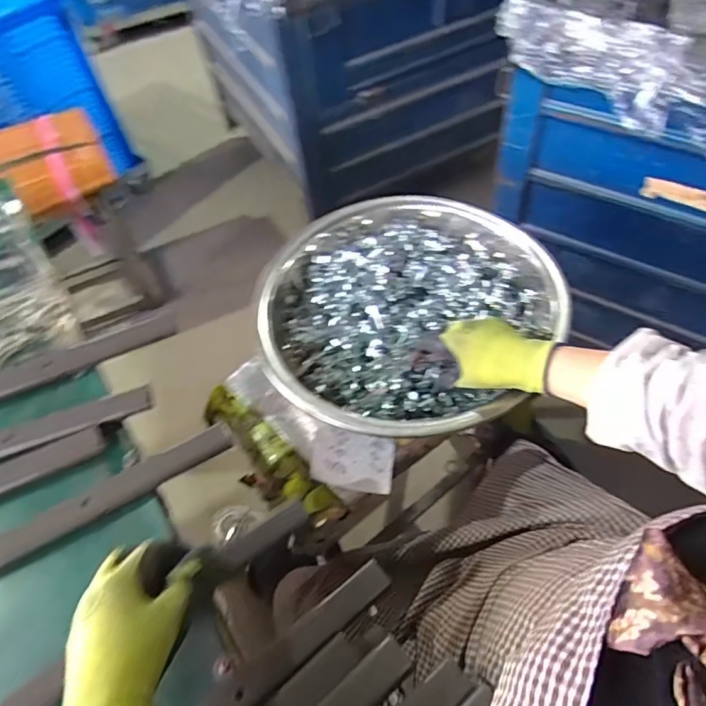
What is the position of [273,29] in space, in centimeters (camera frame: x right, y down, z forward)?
(-17.0, -71.0, 118.4)

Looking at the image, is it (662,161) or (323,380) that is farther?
(662,161)

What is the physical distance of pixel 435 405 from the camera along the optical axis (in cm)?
61.4

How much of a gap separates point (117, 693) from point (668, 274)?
1.086 m

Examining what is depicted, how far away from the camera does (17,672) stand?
0.439 metres

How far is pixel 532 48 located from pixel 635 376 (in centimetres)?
62.4

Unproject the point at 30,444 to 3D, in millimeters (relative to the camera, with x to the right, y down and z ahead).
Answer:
(-318, 94, 511)

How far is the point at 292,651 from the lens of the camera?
36.6cm

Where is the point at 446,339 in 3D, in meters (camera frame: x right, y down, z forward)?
(0.104, -0.013, 0.552)

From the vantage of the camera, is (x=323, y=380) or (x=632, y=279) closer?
(x=323, y=380)

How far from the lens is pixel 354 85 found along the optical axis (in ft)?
4.543

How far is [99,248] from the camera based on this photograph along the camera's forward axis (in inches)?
62.86

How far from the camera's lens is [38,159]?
125.9 cm

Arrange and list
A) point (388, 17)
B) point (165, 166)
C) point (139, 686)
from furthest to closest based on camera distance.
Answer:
point (165, 166) > point (388, 17) > point (139, 686)

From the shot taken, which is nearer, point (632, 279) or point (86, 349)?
point (86, 349)

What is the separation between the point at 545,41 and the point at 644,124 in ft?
0.664

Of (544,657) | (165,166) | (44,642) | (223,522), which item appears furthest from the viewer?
(165,166)

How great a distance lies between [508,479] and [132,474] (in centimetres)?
53.5

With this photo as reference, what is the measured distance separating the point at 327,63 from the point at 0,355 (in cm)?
104.3

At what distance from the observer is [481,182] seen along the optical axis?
182.1 centimetres

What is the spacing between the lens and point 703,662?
0.194 m

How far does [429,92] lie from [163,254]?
3.335 feet

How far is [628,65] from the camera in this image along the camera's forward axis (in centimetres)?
77.2
